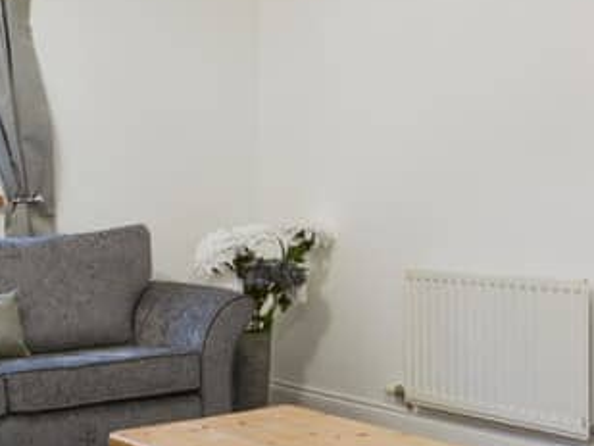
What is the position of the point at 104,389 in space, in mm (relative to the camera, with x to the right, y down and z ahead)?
(-670, 582, 3931)

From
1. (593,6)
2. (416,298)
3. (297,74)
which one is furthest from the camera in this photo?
(297,74)

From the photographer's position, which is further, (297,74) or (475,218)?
(297,74)

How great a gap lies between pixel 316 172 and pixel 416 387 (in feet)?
3.94

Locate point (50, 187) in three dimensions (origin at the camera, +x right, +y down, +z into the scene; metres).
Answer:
(-1.06, -0.16, 4.85)

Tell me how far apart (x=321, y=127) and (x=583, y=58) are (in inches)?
62.8

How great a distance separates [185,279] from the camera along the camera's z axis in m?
5.32

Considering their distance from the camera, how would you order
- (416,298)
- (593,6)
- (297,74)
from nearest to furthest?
(593,6), (416,298), (297,74)

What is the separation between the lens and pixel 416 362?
4.44 m

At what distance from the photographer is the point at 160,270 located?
5248 millimetres

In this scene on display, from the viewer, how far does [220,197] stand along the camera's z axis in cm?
541

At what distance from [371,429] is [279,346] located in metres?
2.36

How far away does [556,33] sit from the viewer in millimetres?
3877

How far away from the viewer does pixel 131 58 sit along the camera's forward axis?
5.14 metres

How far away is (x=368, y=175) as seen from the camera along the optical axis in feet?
15.8

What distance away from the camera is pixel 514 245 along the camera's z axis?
408 centimetres

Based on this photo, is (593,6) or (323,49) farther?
(323,49)

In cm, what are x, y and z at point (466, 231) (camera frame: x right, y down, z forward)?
(67, 3, 431)

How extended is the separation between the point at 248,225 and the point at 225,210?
427 mm

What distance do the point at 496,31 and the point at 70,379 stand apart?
6.61 feet

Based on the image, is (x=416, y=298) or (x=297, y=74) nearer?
(x=416, y=298)

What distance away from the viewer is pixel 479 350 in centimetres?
412

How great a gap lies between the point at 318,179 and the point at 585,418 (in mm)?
1881
